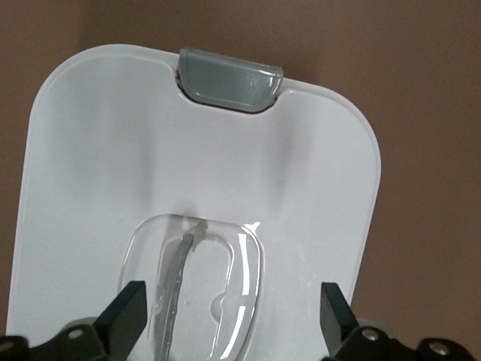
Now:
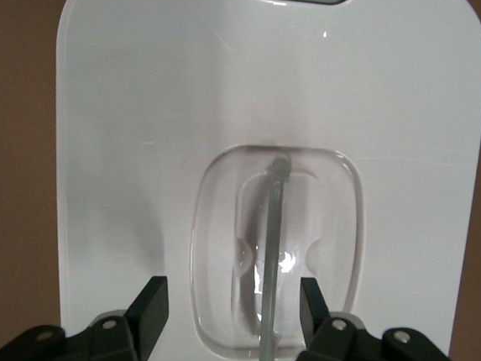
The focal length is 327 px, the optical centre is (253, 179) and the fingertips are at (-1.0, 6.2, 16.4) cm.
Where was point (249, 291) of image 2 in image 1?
[162, 327]
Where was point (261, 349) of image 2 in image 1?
out of view
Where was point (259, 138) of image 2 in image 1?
[182, 210]
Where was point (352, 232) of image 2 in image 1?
[253, 291]
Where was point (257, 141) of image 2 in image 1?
[180, 212]
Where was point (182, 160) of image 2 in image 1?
[119, 220]
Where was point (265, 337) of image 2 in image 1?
out of view
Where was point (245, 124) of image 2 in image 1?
[172, 198]
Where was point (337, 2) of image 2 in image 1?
[256, 112]
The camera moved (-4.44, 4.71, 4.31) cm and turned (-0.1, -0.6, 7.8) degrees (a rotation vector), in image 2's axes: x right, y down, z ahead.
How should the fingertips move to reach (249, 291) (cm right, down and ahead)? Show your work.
In image 1: (162, 327)
Lens distortion: small
With the camera's turn undone = (162, 327) rotated by (0.1, 0.6, -7.8) degrees = (187, 337)
Disparity in x = 187 - 249 = -62 px
Pixels from centre = 187 - 253 = -66 px
Depth = (focal length × move right - pixels from centre × move ahead) / disparity = (327 × (-4.44) - (-66) × 4.31) / (-62) = (-1451.88 - (-284.46)) / (-62) = -1167.42 / (-62) = 18.8 cm
Right of the camera = (x - centre x) × depth / focal length = (249 - 253) × 18.8 / 327 = -0.2 cm
Down from the camera = (y - centre y) × depth / focal length = (291 - 179) × 18.8 / 327 = 6.4 cm
Offset = (right, down, depth) - fingertips = (-0.2, 6.4, 18.8) - (-1.0, 6.2, 16.4) = (0.8, 0.2, 2.4) cm
If I closed now, would that point be between the fingertips? no
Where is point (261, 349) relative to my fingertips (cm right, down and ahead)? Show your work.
In image 1: out of view, so can't triangulate
Depth by eye ≈ 16.7 cm
Right of the camera = (x - centre x) × depth / focal length = (261 - 253) × 16.7 / 327 = 0.4 cm
Down from the camera = (y - centre y) × depth / focal length = (349 - 179) × 16.7 / 327 = 8.7 cm
Offset = (right, down, depth) - fingertips = (0.4, 8.7, 16.7) - (-1.0, 6.2, 16.4) = (1.4, 2.5, 0.3) cm
If I closed now, would that point be between the fingertips? no
